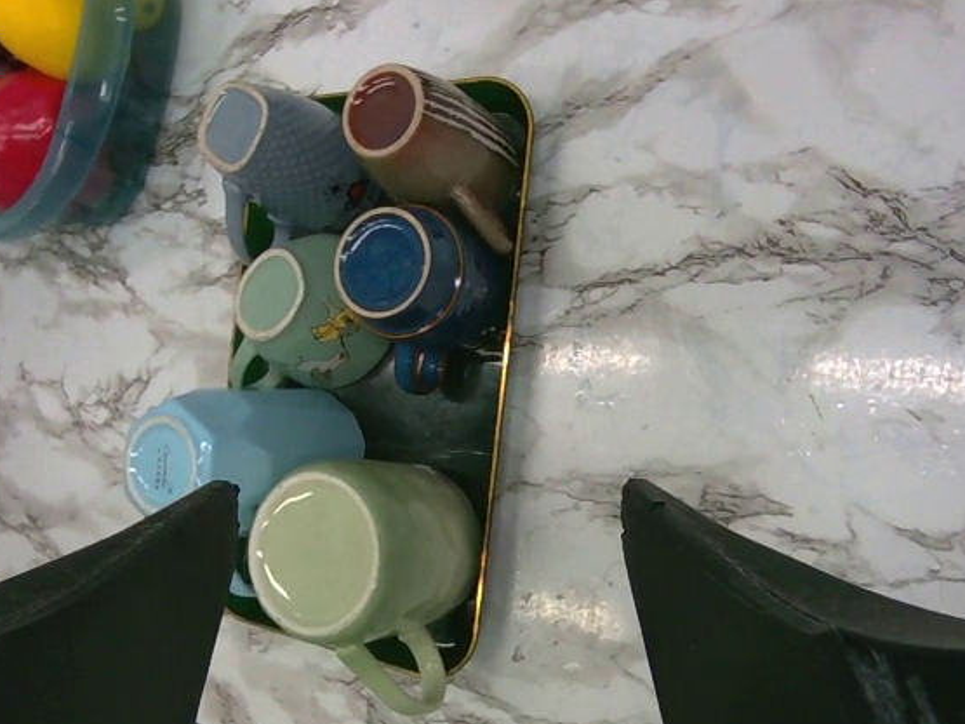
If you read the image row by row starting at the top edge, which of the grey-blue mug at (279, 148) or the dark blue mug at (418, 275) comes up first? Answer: the grey-blue mug
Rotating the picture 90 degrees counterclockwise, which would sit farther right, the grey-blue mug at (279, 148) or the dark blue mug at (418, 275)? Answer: the dark blue mug
